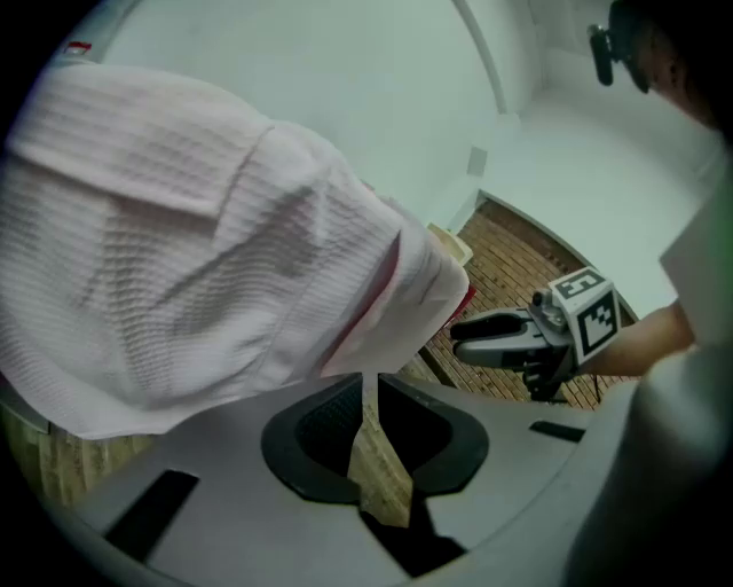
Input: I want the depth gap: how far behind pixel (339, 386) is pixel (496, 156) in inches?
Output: 34.7 inches
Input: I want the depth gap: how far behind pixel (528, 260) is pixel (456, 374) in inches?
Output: 10.5 inches
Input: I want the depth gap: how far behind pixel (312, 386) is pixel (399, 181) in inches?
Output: 34.5 inches
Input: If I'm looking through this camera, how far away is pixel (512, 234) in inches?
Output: 43.5 inches
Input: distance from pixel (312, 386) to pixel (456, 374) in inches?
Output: 61.5 inches
